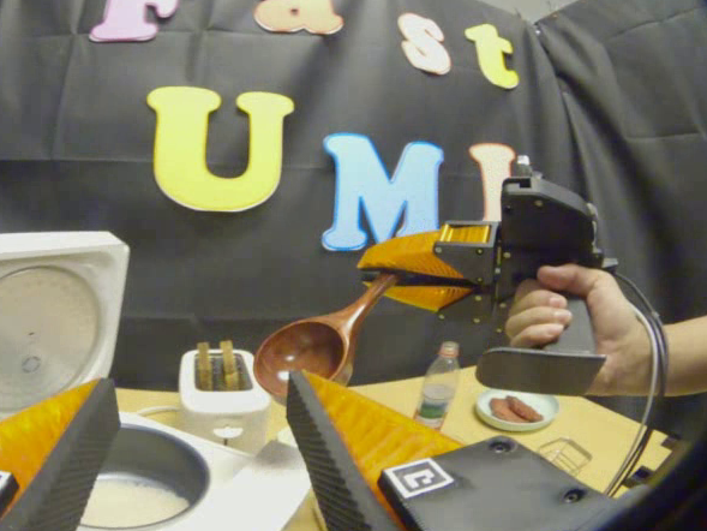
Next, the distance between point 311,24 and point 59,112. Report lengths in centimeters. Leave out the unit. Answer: 78.1
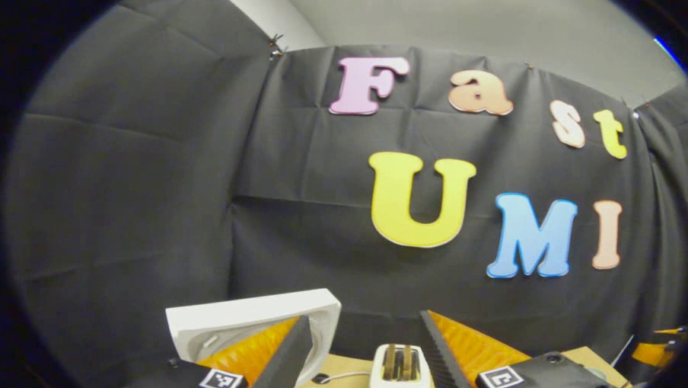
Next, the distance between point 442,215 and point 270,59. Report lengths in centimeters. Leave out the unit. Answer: 116.6
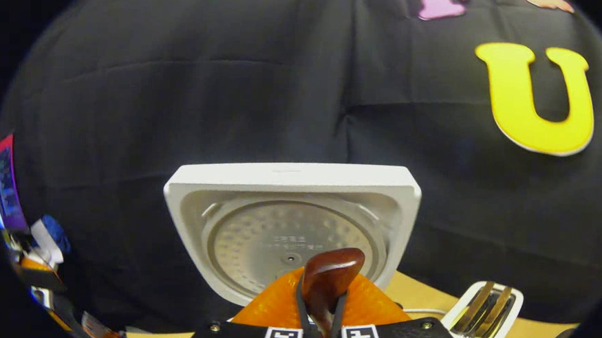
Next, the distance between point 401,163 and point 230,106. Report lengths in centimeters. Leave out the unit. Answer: 62.1
